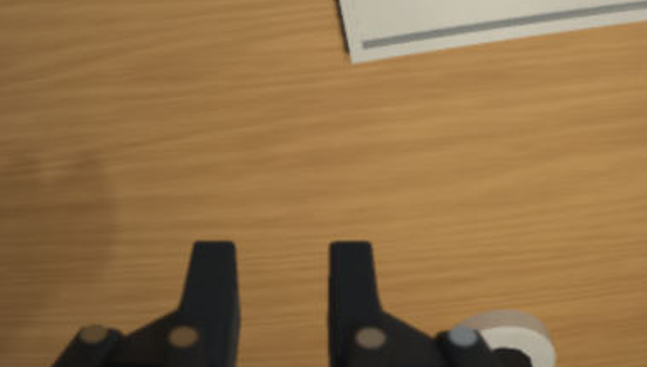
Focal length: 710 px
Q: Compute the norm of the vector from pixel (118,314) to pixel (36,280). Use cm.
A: roughly 6.6 cm
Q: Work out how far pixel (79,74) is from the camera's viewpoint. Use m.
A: 0.399 m.
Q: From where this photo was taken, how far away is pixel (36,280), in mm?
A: It's about 492 mm away.
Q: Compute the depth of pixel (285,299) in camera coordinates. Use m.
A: Its depth is about 0.494 m.
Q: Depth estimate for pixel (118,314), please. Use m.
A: 0.508 m from the camera.
